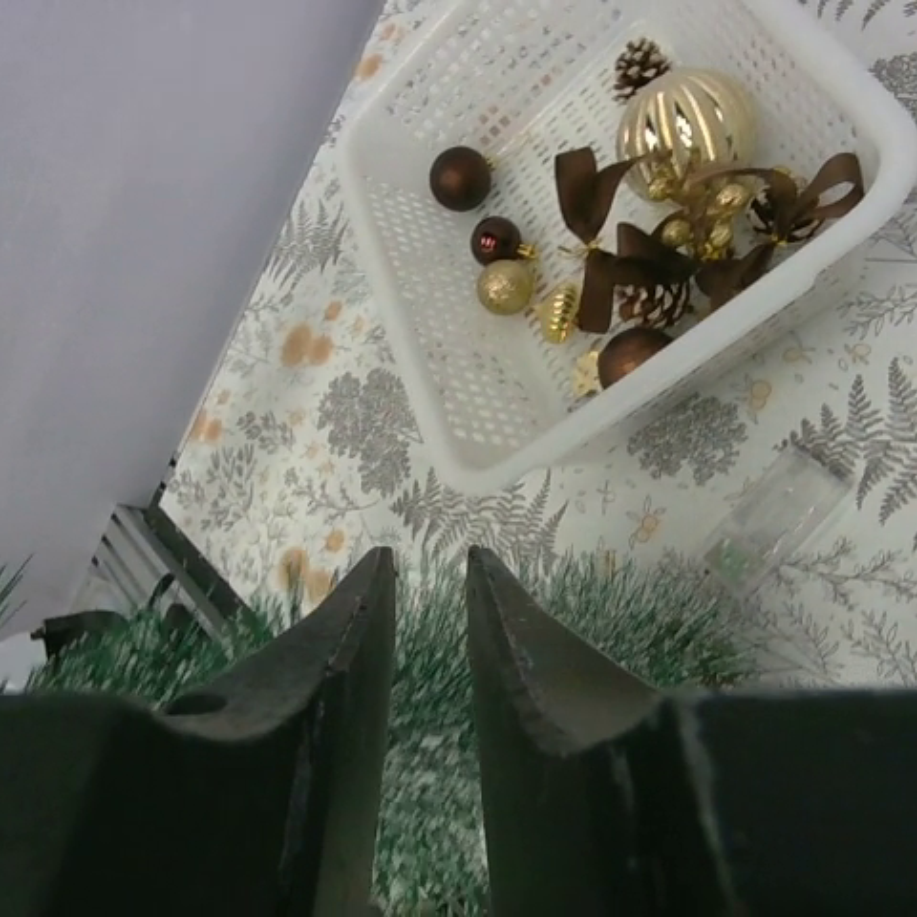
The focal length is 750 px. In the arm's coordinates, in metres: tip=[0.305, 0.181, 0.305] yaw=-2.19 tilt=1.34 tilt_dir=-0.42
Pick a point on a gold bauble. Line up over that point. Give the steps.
Gold bauble: pixel (692, 115)
Going straight down, the gripper lands at: (832, 684)
Error right in the picture: about 0.012 m (measured in the arm's xy plane; from this camera angle, the point appears left of the landing spot)
Error up in the picture: about 0.283 m
Picture right, in the arm's axes = (cos(yaw), sin(yaw)) = (cos(-2.19), sin(-2.19)) = (-0.580, -0.814)
Picture up, in the arm's axes = (-sin(yaw), cos(yaw)) = (0.814, -0.580)
Move = error right * picture right + error up * picture up = 0.012 * (-0.580, -0.814) + 0.283 * (0.814, -0.580) = (0.223, -0.174) m
New position = tip + move = (0.305, 0.181) + (0.223, -0.174) = (0.528, 0.007) m
Distance to move = sqrt(0.223^2 + (-0.174)^2) = 0.283 m
Already lined up (within 0.02 m)? 0.283 >= 0.02, so no
